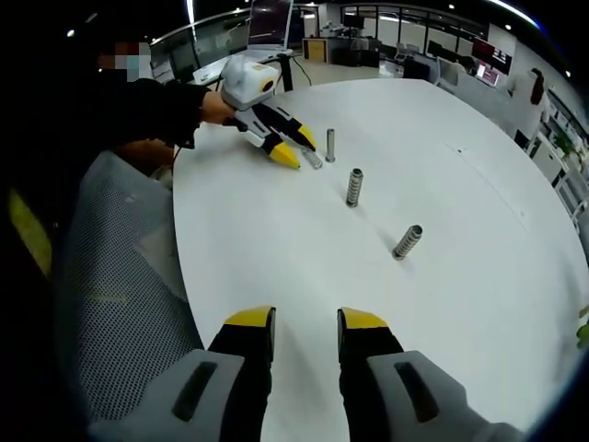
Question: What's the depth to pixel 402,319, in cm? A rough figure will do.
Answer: 17 centimeters

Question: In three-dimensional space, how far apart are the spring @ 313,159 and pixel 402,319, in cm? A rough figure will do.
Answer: 26 centimeters

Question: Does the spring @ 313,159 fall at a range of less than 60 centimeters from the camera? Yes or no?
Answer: Yes

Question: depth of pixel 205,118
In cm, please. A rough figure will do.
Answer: 27 centimeters

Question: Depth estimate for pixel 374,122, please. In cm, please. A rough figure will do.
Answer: 38 centimeters

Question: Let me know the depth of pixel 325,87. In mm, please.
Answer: 521 millimeters

